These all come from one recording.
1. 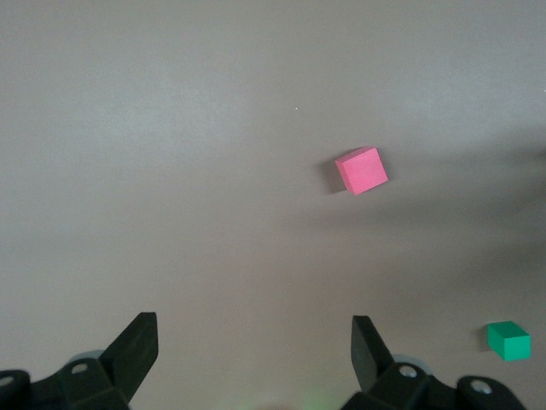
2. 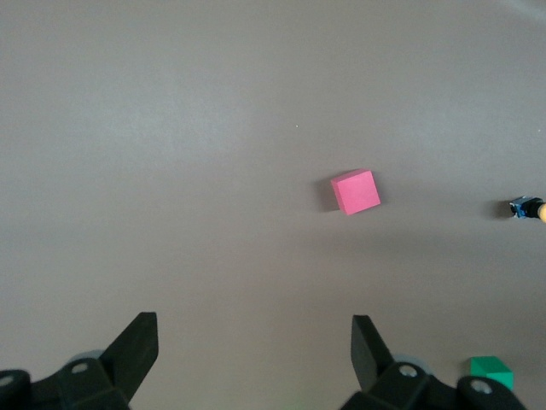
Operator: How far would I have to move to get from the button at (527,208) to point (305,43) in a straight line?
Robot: About 47.7 centimetres
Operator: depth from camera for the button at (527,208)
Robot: About 56.7 centimetres
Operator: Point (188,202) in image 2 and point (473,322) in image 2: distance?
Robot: About 59.9 centimetres
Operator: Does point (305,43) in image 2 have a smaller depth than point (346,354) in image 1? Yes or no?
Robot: Yes
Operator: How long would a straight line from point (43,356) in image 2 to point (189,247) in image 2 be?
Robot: About 38.3 centimetres
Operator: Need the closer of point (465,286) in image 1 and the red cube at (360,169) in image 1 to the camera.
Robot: The red cube at (360,169) in image 1
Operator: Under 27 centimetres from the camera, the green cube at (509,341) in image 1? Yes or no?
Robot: No
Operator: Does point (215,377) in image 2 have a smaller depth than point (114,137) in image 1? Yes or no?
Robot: No
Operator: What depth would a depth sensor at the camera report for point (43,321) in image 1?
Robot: About 65.3 centimetres
